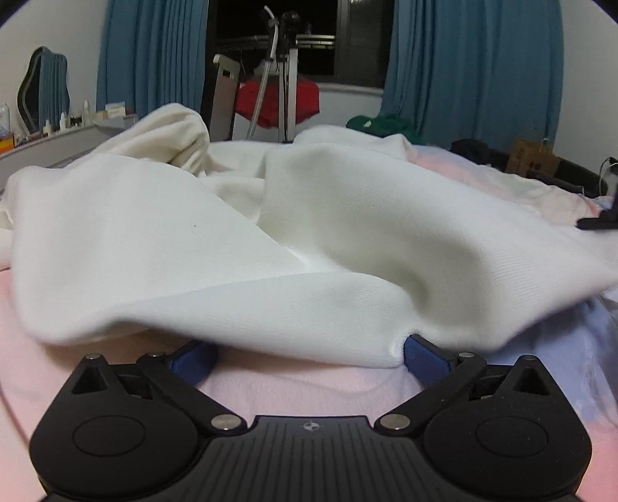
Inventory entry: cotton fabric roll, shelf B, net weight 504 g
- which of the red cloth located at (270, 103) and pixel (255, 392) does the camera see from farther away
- The red cloth located at (270, 103)
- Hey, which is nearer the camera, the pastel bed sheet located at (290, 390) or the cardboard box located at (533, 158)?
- The pastel bed sheet
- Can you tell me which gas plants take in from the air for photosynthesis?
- Carbon dioxide
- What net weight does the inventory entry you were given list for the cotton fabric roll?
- The entry lists a net weight of 504 g.
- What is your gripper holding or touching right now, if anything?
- My gripper's fingers are at a white cloth and appear to be touching it.
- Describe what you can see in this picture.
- My black two-fingered gripper is over a bed with a pink and blue sheet and a rumpled white cloth, in a room with blue curtains at a window and a mirror on the left.
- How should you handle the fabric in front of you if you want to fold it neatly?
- I should pinch it gently near an edge or corner, lift it slowly and lay it flat before folding.
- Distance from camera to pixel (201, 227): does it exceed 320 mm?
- No
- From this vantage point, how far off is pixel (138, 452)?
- 43 mm
